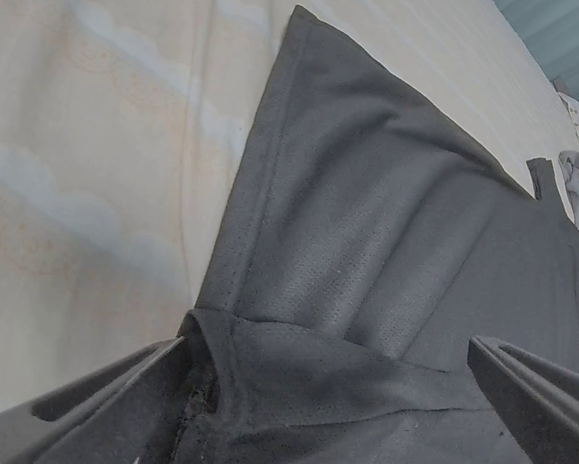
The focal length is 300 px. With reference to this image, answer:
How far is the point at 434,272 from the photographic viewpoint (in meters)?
0.171

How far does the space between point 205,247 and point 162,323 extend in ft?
0.110

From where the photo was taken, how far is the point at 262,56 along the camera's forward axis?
153 mm

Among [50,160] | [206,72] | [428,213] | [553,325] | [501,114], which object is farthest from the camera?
[501,114]

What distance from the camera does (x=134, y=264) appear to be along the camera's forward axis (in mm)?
109

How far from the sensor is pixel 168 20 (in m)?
0.133

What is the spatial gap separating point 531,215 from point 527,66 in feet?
2.597

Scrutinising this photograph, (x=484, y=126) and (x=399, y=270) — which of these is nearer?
(x=399, y=270)

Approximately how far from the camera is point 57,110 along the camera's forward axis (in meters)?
0.101

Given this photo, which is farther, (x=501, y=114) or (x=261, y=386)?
(x=501, y=114)

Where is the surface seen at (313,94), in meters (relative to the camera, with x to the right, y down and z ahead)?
(0.012, -0.075, 0.156)

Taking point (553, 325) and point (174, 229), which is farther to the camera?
point (553, 325)

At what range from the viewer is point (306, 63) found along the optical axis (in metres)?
0.160

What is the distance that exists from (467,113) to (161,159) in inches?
12.62

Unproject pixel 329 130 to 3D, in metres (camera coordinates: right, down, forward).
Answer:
(0.021, -0.054, 0.155)

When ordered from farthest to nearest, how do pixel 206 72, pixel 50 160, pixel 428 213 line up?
pixel 428 213 > pixel 206 72 > pixel 50 160

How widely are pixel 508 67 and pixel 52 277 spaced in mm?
802

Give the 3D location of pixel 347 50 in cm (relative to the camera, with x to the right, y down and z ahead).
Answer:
(3.5, -11.6, 17.2)

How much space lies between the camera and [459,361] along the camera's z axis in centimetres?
17.0

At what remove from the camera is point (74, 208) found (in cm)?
10.1

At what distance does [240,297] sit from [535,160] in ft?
1.570

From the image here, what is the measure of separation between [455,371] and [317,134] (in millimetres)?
167

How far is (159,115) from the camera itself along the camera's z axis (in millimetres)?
124
